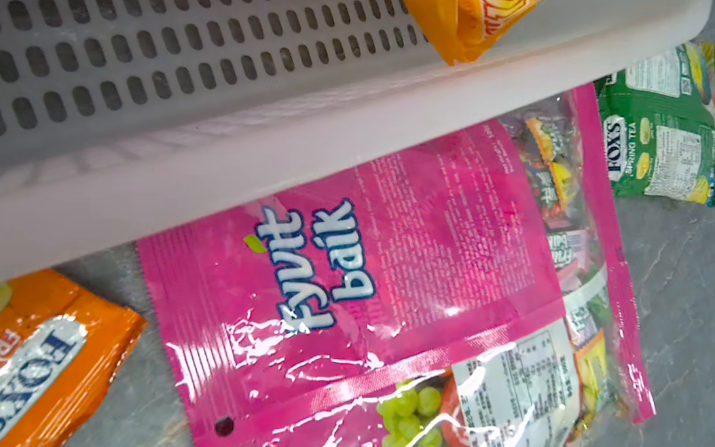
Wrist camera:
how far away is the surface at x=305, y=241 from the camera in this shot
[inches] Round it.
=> about 8 in
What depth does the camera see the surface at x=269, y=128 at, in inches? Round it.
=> about 4 in
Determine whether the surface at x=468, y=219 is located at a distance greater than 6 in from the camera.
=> yes
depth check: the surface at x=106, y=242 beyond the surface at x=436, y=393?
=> no
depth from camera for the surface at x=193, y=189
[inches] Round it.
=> about 4 in
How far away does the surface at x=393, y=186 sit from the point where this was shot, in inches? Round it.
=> about 8 in
